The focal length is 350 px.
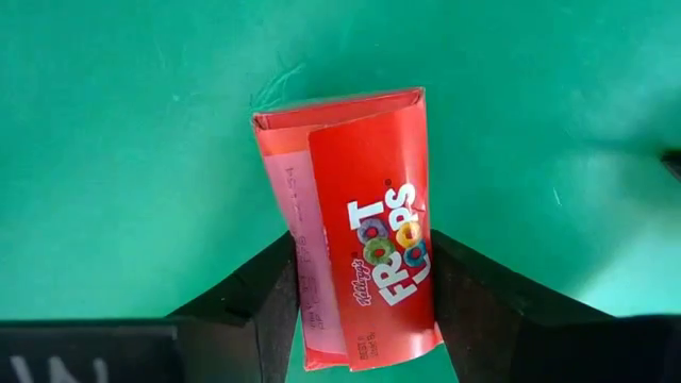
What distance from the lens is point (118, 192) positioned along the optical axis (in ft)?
0.69

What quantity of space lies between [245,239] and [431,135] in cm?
14.0

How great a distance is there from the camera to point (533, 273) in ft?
0.87

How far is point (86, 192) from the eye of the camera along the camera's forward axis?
20.9 cm

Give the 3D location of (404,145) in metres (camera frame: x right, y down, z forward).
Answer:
(0.016, -0.011, 0.085)

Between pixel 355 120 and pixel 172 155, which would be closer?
pixel 355 120

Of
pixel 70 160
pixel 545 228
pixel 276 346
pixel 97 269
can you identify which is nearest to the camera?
pixel 276 346

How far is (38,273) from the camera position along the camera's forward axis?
219 mm

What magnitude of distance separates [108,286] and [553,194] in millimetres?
315

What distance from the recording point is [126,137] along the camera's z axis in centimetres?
20.3

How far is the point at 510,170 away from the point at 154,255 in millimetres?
246

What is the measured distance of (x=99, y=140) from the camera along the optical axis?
202 mm

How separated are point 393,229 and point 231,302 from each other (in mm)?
43

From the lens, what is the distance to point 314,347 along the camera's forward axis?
3.73 inches

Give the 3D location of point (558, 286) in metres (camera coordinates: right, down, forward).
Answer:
(0.174, 0.075, 0.273)

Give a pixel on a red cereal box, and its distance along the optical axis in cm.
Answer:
[356,222], 8.7 cm

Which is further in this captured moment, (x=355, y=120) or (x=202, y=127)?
(x=202, y=127)

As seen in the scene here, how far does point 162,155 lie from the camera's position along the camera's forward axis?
20.9cm
